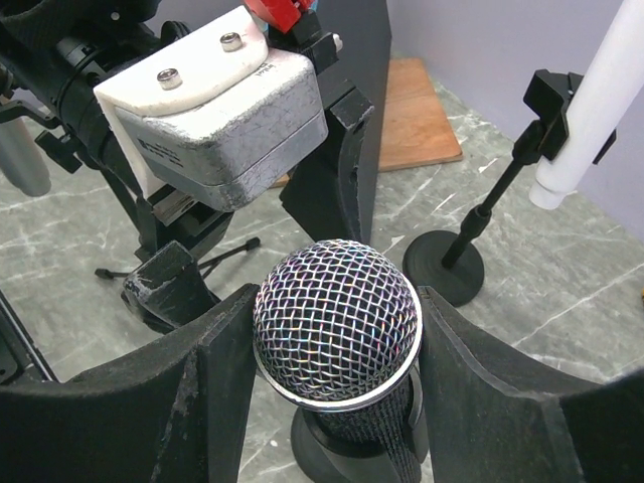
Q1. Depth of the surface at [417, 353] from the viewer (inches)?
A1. 4.8

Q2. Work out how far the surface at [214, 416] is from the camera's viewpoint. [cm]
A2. 9.9

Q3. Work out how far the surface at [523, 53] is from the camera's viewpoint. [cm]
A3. 60.2

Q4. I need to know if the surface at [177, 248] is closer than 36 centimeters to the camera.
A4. yes

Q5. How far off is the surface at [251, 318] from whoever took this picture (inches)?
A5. 5.1

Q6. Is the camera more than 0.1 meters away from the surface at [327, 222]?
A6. yes

